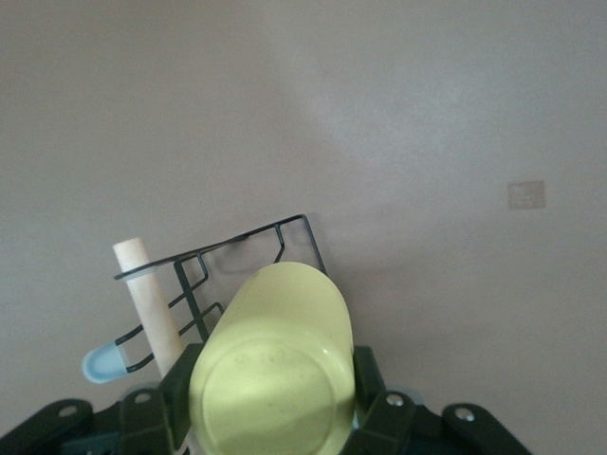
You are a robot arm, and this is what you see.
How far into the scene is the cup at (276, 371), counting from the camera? It's 12.1 centimetres away.
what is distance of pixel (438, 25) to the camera 31.0 centimetres.
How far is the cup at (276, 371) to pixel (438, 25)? Close to 31.6 centimetres.
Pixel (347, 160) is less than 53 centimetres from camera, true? Yes.
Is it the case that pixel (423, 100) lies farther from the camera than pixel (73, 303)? No.
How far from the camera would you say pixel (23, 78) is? About 36.0 centimetres from the camera.
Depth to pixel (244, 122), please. The camera is 33.6 centimetres from pixel (244, 122).
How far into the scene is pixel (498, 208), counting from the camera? About 31.3 centimetres from the camera.
